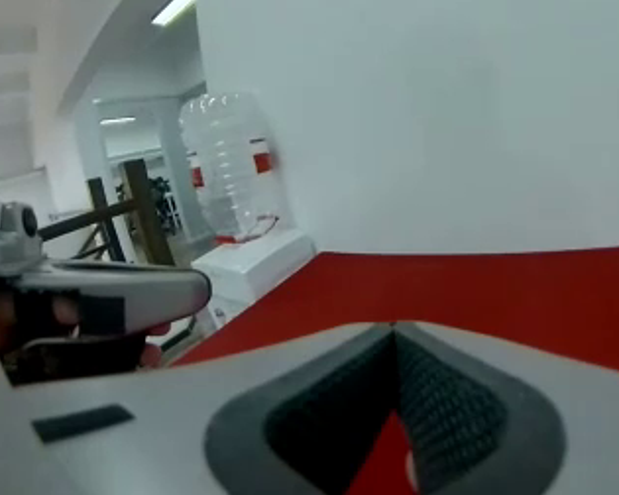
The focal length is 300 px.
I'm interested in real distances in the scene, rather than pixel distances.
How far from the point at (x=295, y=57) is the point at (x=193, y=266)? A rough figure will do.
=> 75 cm
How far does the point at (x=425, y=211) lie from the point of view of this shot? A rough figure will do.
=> 75 cm
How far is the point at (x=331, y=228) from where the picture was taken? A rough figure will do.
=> 98 cm
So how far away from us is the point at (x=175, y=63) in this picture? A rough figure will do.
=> 406 cm
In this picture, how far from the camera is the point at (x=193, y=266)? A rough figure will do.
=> 102 cm
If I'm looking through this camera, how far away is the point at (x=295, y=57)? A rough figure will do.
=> 79 cm
